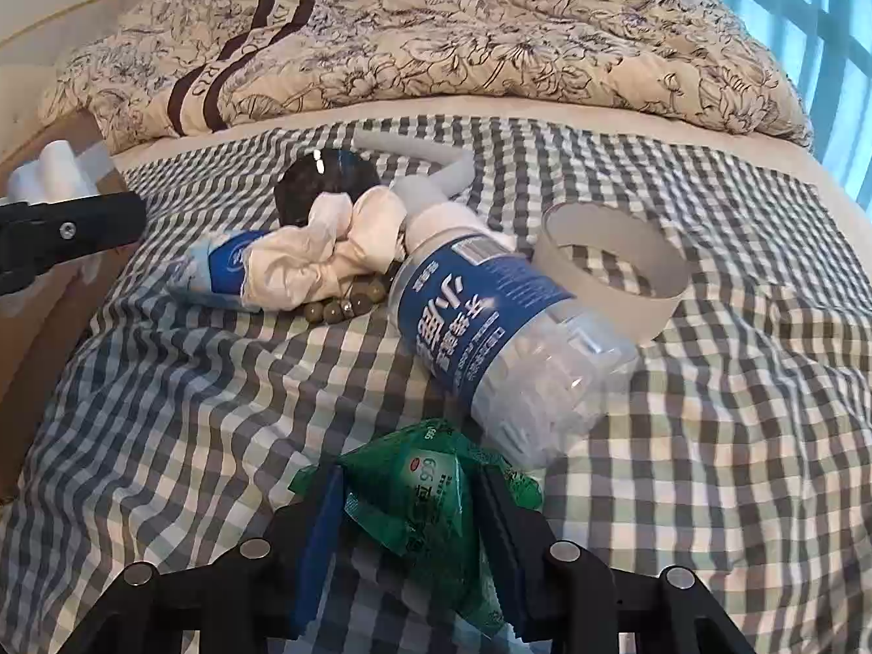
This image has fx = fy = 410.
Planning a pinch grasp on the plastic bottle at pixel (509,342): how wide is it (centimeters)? The plastic bottle at pixel (509,342): about 5.3 cm.
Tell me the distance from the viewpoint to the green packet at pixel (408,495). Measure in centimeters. Its depth is about 11.2 cm.
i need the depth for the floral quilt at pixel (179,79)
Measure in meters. The floral quilt at pixel (179,79) sits about 0.487 m away.
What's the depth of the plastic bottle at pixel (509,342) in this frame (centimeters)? The depth is 12.4 cm.
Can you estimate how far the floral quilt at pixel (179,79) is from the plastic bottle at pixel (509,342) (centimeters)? Approximately 76.0 cm.
